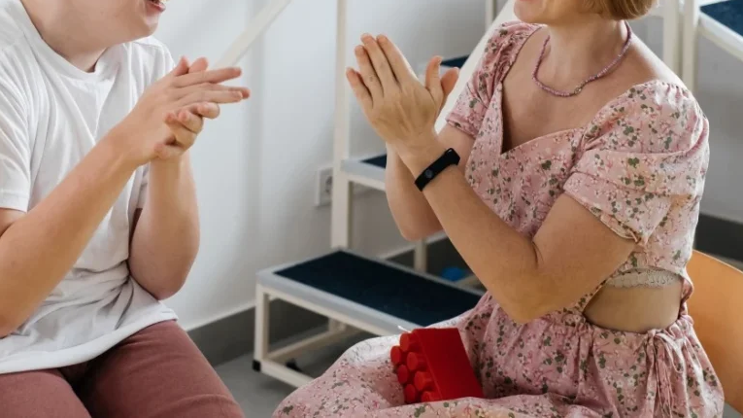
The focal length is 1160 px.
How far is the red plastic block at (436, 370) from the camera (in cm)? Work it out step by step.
Edges: (393, 369), (473, 369)
Real size ≈ 11.7 cm
Size in pixels = 473 - 393 = 80 px
Distance from the camera = focal length × real size / size in pixels = 1160 × 11.7 / 80 = 169.7 cm
